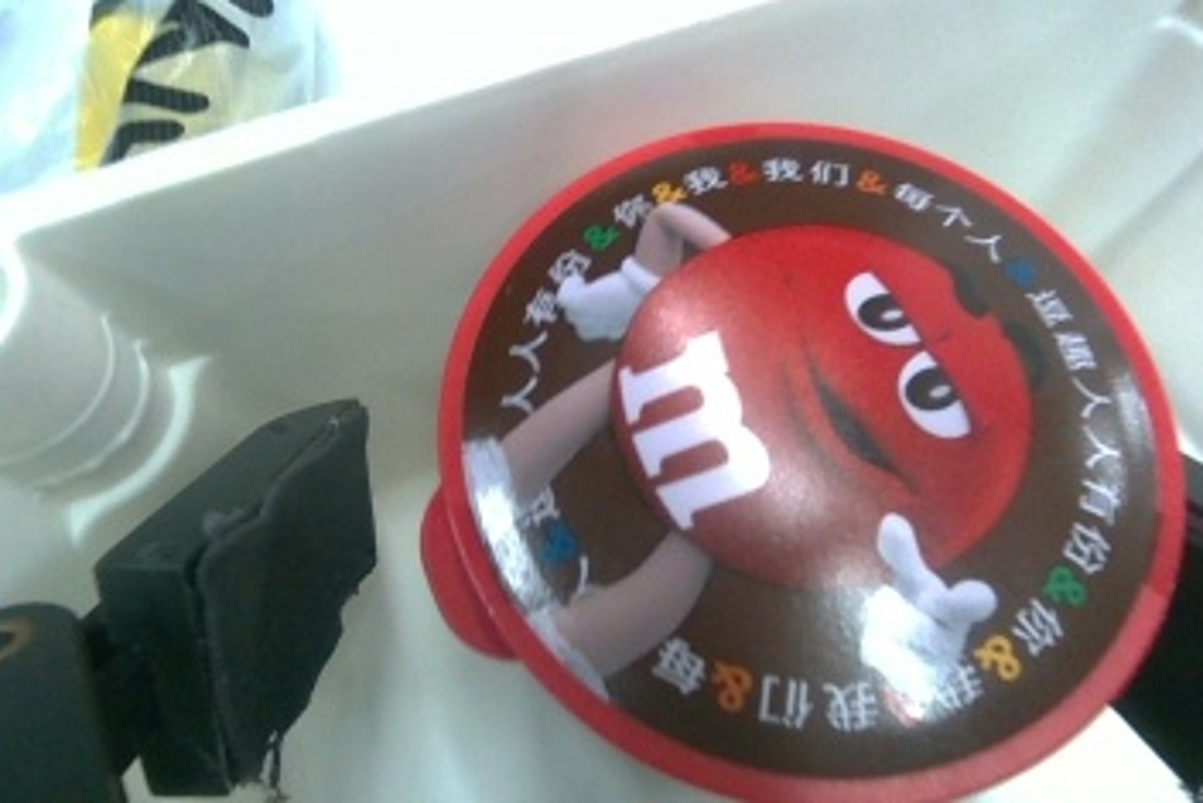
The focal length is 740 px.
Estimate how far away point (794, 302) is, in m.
0.062
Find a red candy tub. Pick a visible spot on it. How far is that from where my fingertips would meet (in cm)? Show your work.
Where the fingertips would meet: at (678, 449), depth: about 11.2 cm
Red candy tub: at (804, 459), depth: about 5.7 cm
Ahead = object depth - fingertip depth = 5.7 - 11.2 = -5.5 cm
Right of the fingertips: about 0.5 cm
Down from the fingertips: about -0.3 cm
Straight-line distance = sqrt(ahead^2 + right^2 + down^2) = sqrt((-5.5)^2 + 0.5^2 + (-0.3)^2) = 5.5 cm
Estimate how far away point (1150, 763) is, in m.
0.114
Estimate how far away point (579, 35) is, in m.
0.076
